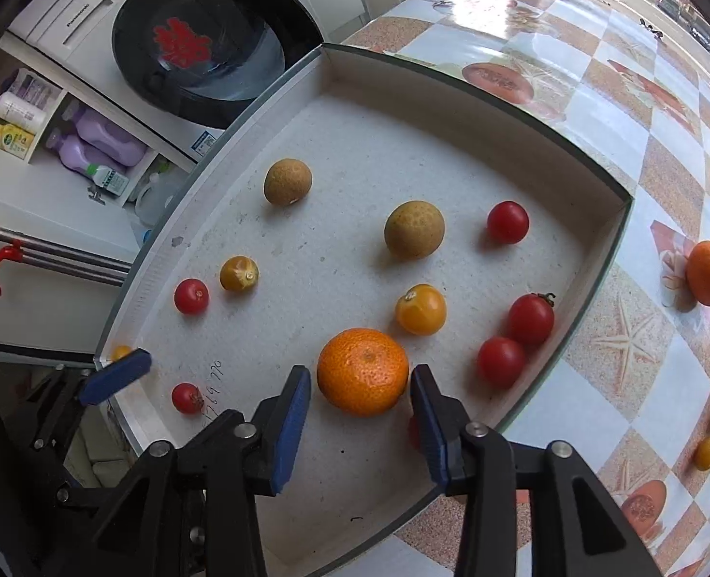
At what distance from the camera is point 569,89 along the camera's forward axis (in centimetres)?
13.7

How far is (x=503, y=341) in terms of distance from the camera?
112 mm

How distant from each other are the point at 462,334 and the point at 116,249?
0.703m

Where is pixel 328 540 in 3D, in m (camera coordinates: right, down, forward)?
(-0.016, 0.145, 0.126)

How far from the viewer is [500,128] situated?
0.127 metres

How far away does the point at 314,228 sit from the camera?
0.526 ft

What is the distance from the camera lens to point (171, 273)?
19.0 cm

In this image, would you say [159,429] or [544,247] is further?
[159,429]

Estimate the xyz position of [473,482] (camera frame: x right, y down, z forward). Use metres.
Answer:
(0.030, 0.049, 0.060)

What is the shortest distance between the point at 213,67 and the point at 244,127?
26.67 inches

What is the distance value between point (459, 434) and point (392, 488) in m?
0.077

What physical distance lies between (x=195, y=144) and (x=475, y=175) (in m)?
0.851

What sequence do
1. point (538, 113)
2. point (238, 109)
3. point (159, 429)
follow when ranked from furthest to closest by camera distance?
1. point (238, 109)
2. point (159, 429)
3. point (538, 113)

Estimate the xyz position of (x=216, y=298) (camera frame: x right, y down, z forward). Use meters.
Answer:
(-0.086, 0.006, 0.170)

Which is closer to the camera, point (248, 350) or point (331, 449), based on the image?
point (331, 449)

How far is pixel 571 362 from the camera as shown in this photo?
0.377 feet

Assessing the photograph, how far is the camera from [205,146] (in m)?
0.727

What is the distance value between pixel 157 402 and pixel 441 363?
0.651ft

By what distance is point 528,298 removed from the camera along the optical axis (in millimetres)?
112

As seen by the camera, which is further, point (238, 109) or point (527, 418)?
point (238, 109)

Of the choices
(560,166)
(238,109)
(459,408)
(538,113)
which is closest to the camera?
(459,408)

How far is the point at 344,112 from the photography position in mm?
175

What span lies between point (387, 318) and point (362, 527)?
0.116m
